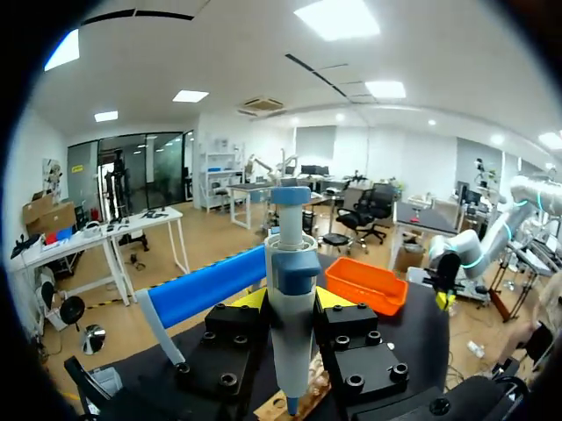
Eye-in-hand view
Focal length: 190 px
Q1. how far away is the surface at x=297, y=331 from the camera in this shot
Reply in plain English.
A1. Its depth is about 0.09 meters.

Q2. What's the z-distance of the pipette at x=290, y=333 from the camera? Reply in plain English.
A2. Estimated at 0.09 meters.

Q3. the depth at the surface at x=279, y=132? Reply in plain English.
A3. Looks like 5.88 meters.

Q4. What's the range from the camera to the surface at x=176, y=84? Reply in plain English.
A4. Approximately 2.02 meters.

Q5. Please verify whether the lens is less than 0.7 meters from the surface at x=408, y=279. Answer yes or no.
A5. no

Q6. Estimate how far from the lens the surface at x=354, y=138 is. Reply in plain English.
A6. It's roughly 4.93 meters from the lens.

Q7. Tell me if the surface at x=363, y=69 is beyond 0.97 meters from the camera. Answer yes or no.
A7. yes

